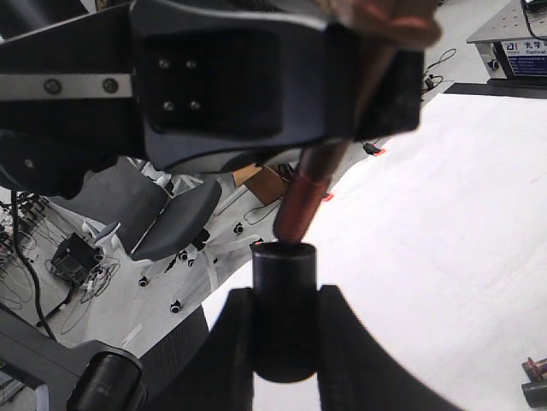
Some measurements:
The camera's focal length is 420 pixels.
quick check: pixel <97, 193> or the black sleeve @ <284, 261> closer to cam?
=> The black sleeve @ <284, 261>.
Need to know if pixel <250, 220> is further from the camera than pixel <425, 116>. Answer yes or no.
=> Yes.
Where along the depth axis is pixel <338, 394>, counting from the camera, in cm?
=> Approx. 7.2 cm.
